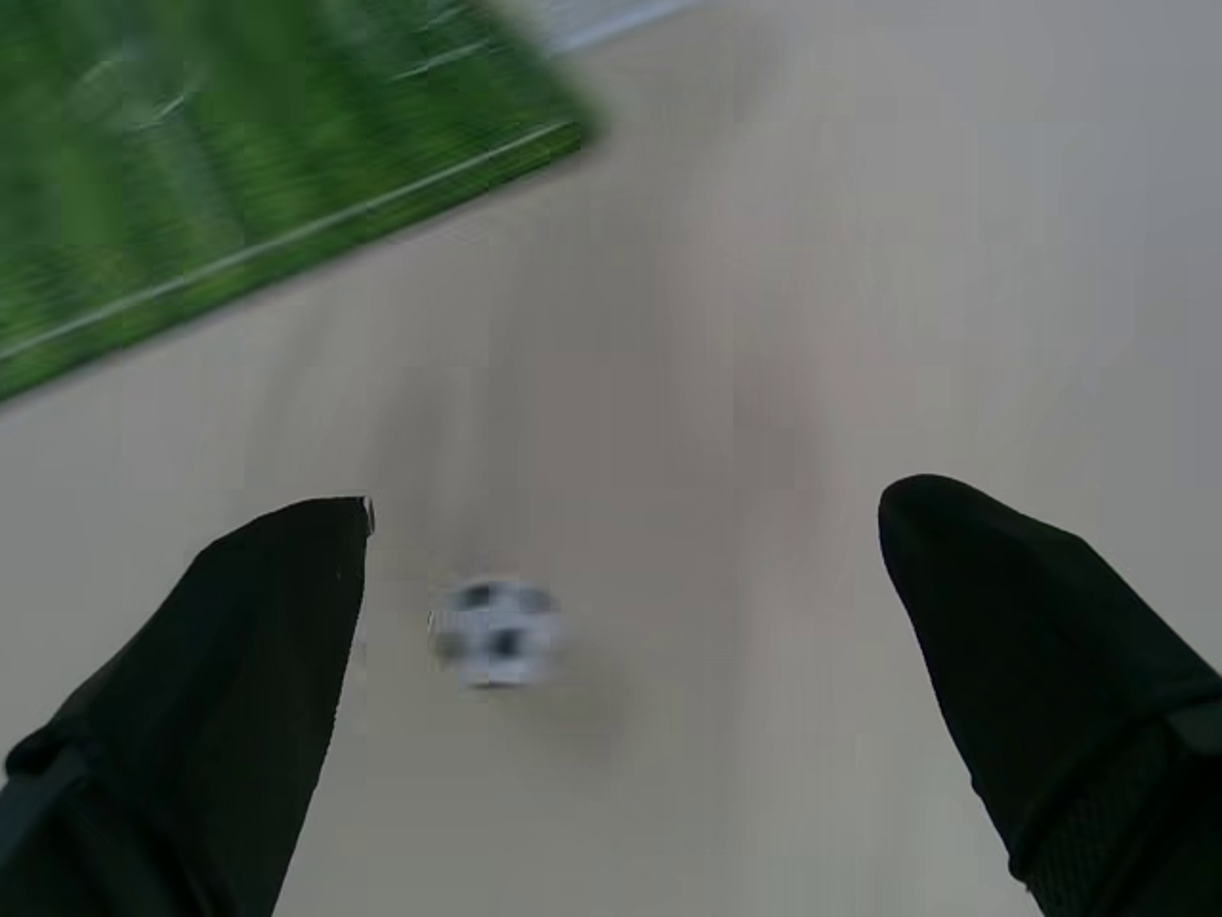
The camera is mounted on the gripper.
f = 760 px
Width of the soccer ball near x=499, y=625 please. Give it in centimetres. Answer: roughly 2.4 cm
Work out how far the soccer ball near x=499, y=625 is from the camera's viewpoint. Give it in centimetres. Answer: roughly 14.8 cm
